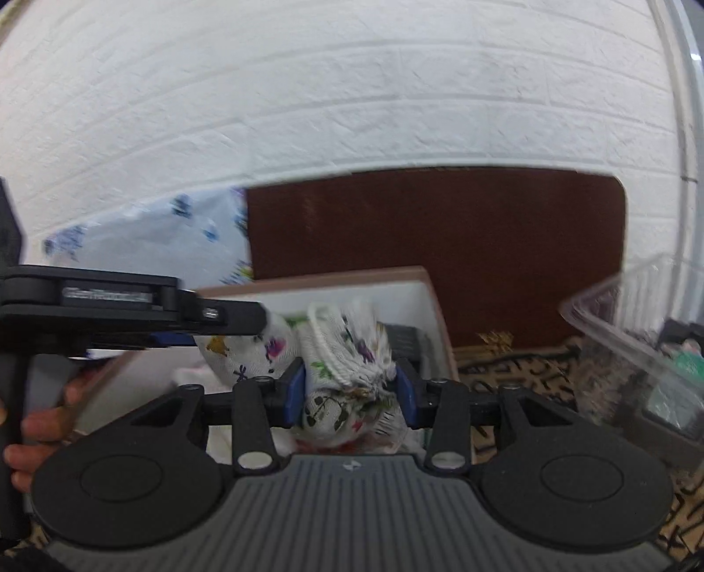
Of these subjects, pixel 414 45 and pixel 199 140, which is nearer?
pixel 414 45

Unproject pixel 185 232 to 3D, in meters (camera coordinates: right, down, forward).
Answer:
(-0.224, -0.073, 0.392)

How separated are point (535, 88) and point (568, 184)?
0.14 m

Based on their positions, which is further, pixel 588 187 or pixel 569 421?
pixel 588 187

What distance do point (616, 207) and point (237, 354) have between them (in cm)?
45.4

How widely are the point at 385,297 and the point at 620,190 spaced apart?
34.9cm

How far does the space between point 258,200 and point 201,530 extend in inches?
14.78

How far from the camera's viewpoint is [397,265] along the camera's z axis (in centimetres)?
37.9

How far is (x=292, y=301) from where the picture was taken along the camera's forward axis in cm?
39.9

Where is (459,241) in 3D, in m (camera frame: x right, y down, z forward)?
(0.121, -0.053, 0.362)

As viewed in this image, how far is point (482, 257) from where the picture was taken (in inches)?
14.33

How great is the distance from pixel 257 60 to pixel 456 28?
0.26 meters

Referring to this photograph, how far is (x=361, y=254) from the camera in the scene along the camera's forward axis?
14.96 inches

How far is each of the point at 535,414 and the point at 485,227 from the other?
314 millimetres

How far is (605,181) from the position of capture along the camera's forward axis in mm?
311

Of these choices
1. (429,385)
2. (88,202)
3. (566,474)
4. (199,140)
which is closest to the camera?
(566,474)

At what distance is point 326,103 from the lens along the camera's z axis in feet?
1.17

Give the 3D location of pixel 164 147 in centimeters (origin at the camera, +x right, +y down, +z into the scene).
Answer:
(-27.2, -20.3, 38.3)

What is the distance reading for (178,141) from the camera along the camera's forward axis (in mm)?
380

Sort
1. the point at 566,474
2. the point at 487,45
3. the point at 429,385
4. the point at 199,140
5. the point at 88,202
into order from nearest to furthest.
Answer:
the point at 566,474, the point at 429,385, the point at 487,45, the point at 199,140, the point at 88,202

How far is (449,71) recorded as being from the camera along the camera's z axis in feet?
1.09

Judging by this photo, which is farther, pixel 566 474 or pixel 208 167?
pixel 208 167

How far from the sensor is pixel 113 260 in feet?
1.38
